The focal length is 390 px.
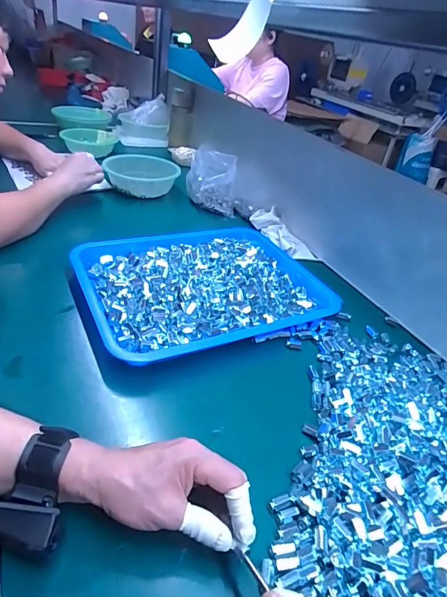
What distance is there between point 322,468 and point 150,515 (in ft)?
0.62

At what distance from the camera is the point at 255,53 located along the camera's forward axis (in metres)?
2.02

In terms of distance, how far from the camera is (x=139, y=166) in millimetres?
1019

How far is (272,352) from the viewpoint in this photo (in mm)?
578

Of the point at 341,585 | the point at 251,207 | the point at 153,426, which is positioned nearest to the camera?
the point at 341,585

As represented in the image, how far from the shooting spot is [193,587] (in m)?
0.34

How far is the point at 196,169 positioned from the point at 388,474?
2.485 feet

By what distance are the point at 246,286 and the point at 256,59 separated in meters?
1.90

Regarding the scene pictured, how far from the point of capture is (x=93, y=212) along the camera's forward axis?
910 mm

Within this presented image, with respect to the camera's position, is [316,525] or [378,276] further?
[378,276]

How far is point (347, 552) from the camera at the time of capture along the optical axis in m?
0.36

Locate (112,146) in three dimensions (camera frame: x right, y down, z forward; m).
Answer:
(-0.331, -0.456, 1.151)

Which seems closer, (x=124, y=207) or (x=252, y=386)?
(x=252, y=386)

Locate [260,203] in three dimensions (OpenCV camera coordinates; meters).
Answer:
(0.091, -0.233, 0.950)

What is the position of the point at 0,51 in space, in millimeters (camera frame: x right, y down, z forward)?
(-435, -481, 739)

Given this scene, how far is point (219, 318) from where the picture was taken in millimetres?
591

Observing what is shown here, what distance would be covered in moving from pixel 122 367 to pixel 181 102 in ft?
3.22

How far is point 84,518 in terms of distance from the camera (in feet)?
1.18

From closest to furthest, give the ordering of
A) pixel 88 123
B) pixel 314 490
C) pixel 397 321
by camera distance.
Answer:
pixel 314 490 → pixel 397 321 → pixel 88 123

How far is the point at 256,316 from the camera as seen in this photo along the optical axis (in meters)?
0.60

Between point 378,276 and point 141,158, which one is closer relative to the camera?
point 378,276

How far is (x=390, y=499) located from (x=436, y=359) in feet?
0.92

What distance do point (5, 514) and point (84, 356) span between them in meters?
0.21
